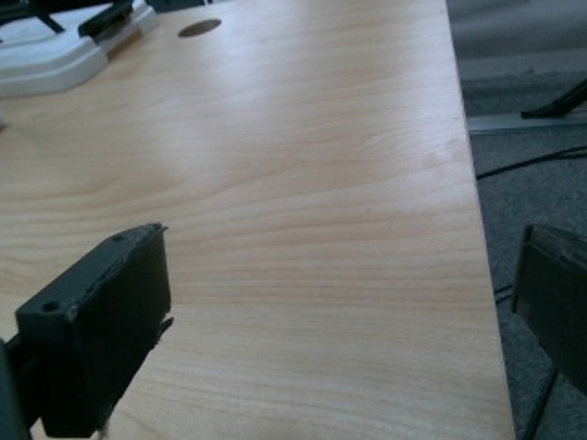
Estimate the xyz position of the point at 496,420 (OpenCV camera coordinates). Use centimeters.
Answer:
(5.4, 5.4, 10.4)

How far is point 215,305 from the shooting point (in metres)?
0.156

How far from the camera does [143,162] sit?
250 mm

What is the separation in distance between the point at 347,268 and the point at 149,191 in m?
0.128

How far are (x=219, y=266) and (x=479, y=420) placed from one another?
0.360ft

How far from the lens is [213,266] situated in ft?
0.561

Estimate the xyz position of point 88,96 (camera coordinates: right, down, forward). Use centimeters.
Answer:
(-18.1, -11.0, 35.9)

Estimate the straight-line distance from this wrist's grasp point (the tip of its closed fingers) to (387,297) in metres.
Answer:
0.040

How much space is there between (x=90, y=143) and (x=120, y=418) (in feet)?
0.700

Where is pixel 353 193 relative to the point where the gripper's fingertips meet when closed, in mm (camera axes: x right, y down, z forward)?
(15, -19, 71)

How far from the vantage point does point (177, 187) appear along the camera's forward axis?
220 mm

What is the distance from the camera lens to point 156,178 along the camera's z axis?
0.762ft

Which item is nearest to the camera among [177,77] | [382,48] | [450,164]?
[450,164]

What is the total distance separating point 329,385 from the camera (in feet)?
0.401

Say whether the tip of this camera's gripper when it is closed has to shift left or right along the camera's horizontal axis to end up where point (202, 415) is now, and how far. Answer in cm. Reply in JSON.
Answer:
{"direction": "left", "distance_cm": 4.1}

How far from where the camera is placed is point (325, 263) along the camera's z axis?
15.7cm

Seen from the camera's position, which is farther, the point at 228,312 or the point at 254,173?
the point at 254,173

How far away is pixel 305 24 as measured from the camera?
0.367m

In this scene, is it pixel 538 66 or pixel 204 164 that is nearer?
pixel 204 164

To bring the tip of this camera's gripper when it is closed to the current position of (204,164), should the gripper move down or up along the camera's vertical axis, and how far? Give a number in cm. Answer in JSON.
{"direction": "up", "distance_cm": 3.9}

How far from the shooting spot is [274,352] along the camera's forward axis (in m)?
0.135

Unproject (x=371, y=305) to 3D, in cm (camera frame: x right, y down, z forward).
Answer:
(2.7, 3.0, 13.9)

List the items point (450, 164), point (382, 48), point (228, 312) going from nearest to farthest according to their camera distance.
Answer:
point (228, 312)
point (450, 164)
point (382, 48)

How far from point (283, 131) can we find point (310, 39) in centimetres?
14.1

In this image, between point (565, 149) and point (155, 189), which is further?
point (565, 149)

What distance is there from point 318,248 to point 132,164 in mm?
147

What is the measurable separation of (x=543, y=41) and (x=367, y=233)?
1816 millimetres
